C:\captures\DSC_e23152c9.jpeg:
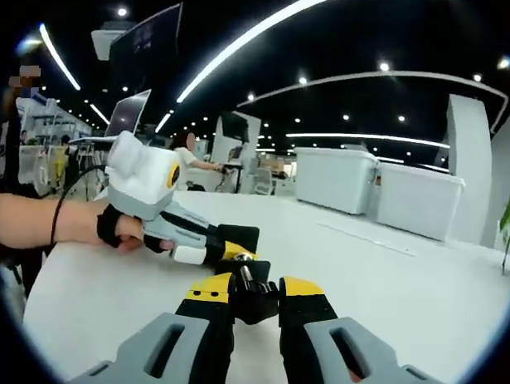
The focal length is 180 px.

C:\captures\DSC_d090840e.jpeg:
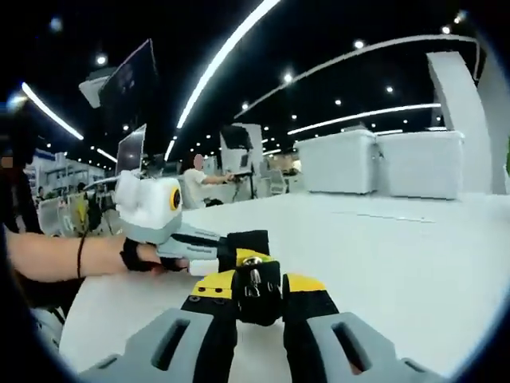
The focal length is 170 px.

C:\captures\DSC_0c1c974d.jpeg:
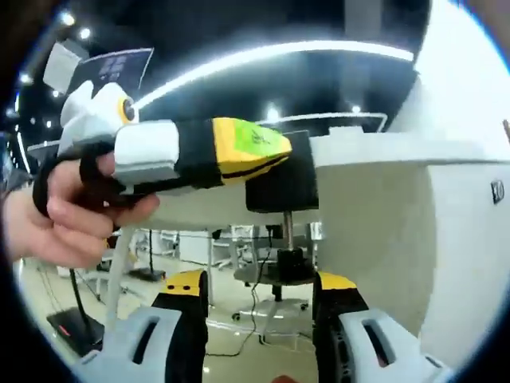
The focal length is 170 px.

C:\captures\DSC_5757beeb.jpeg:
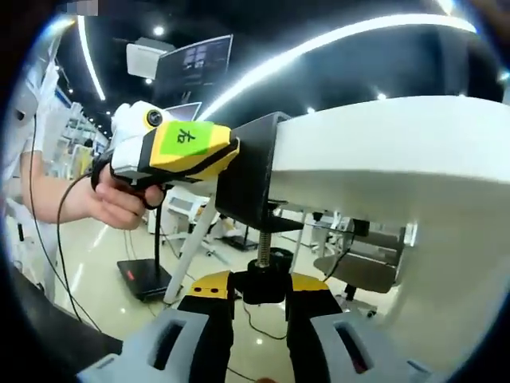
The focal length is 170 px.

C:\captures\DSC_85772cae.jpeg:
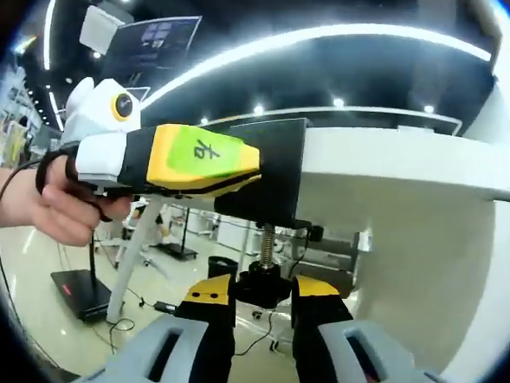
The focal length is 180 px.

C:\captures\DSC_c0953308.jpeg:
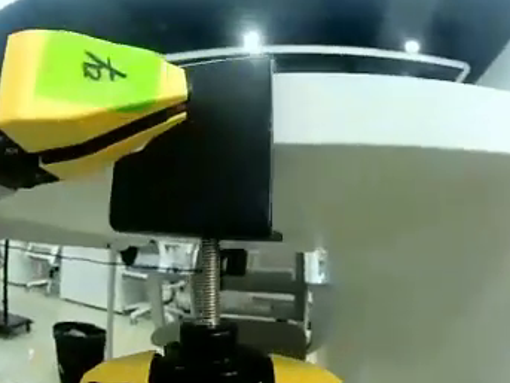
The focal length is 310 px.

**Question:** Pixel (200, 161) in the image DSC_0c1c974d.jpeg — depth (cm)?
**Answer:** 7.3cm

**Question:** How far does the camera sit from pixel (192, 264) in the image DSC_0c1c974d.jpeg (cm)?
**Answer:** 231.4cm

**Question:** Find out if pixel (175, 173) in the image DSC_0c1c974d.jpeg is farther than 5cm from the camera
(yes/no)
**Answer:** yes

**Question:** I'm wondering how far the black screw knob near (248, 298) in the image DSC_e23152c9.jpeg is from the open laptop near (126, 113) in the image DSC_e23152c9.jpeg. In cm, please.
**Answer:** 87.3cm

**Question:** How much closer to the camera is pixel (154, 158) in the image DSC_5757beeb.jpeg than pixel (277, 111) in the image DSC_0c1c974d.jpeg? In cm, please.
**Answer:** 301.8cm

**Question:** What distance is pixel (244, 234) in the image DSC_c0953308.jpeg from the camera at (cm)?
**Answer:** 8.2cm

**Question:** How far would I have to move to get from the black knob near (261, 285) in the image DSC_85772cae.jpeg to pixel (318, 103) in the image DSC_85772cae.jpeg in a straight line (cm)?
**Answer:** 350.6cm

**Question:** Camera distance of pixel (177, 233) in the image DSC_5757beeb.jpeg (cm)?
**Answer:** 161.0cm

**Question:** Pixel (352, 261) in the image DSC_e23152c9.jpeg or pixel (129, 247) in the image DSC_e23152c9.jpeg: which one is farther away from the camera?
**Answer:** pixel (352, 261) in the image DSC_e23152c9.jpeg

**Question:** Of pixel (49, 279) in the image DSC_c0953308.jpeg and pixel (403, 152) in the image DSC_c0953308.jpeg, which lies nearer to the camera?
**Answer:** pixel (403, 152) in the image DSC_c0953308.jpeg

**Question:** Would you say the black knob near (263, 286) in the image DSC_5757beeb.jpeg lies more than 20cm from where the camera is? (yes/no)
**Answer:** no

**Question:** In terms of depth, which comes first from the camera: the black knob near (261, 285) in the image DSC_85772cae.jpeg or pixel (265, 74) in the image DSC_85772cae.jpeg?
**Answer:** the black knob near (261, 285) in the image DSC_85772cae.jpeg

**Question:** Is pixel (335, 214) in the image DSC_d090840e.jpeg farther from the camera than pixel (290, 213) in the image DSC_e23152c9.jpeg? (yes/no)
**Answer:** no

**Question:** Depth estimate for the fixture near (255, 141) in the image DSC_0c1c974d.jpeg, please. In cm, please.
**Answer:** 8.4cm

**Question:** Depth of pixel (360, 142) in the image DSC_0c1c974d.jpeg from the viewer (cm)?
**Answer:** 10.6cm

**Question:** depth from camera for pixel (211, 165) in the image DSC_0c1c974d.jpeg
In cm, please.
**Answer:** 7.5cm

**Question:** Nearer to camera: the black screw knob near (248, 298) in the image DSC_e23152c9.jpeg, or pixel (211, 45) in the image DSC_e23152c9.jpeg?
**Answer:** the black screw knob near (248, 298) in the image DSC_e23152c9.jpeg

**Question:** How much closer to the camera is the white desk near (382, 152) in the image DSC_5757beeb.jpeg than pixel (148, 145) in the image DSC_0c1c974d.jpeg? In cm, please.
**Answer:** 2.5cm

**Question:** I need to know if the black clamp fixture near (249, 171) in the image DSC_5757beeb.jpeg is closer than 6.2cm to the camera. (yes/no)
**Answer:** no

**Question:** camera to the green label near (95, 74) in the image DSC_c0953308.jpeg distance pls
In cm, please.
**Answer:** 6.1cm

